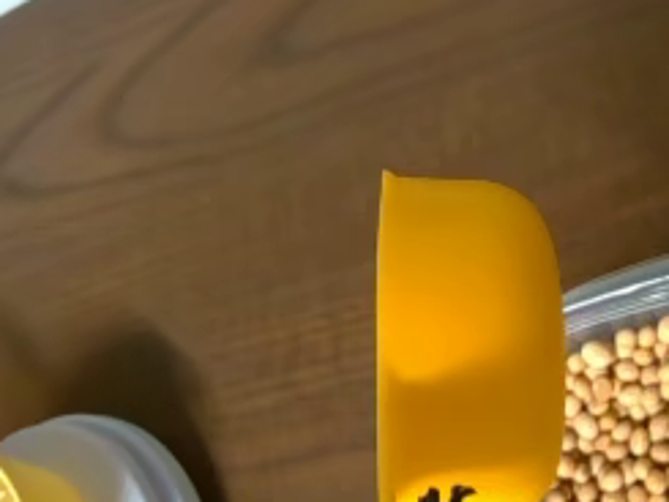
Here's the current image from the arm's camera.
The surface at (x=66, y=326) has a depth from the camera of 0.46 m.
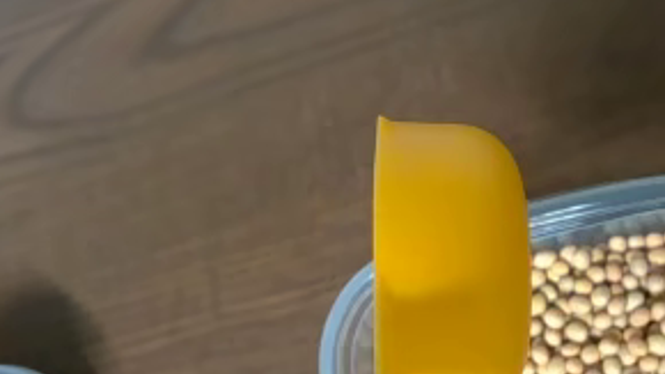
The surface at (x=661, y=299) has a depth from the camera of 0.23 m.
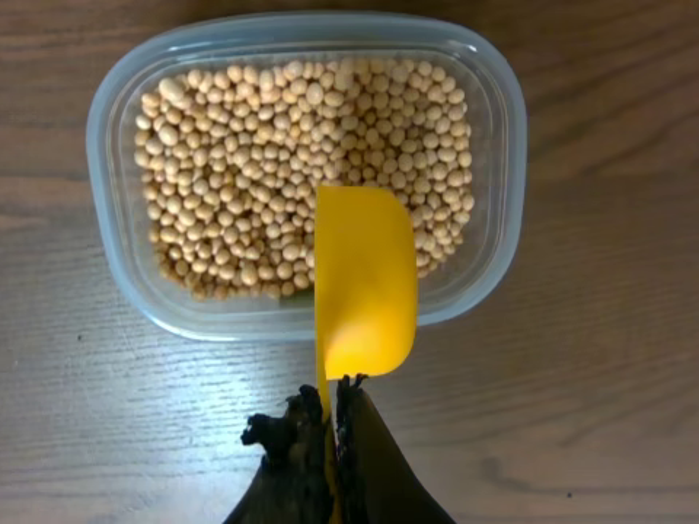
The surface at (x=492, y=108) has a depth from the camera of 0.18 m.
